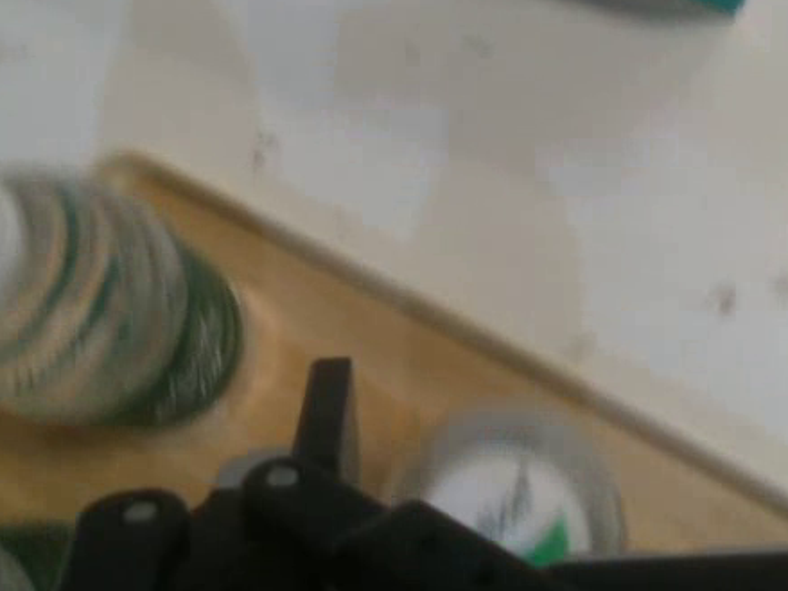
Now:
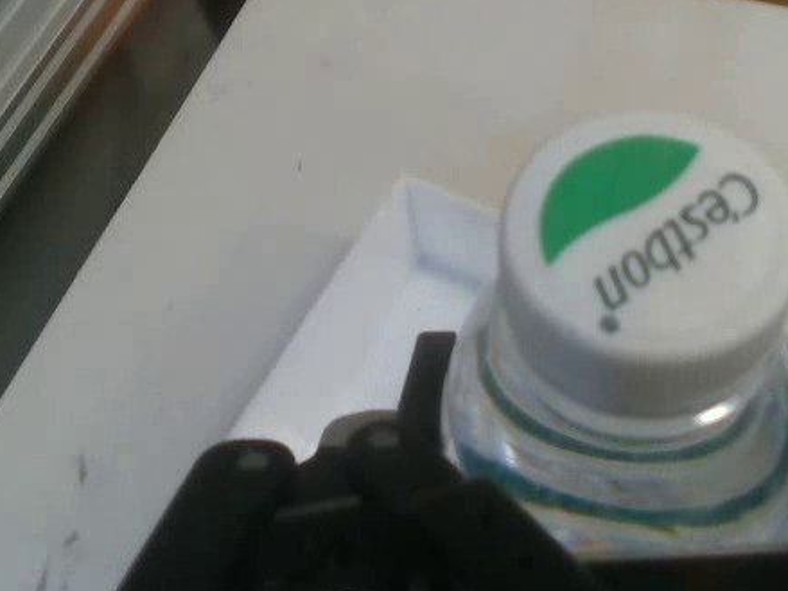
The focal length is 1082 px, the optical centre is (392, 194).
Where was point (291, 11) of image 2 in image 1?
out of view
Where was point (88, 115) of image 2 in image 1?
out of view
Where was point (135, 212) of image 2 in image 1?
out of view
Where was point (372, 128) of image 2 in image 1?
out of view
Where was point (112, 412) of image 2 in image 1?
out of view
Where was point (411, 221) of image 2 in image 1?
out of view
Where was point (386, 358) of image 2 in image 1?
out of view
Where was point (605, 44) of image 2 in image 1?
out of view
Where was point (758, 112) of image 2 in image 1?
out of view
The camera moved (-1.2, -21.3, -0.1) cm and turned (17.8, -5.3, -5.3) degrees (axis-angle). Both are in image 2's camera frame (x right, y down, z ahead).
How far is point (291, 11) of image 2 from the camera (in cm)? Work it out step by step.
Match in image 1: out of view, so can't triangulate
Estimated depth: about 69.1 cm
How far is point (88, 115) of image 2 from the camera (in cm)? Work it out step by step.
Match in image 1: out of view, so can't triangulate
Estimated depth: about 85.6 cm
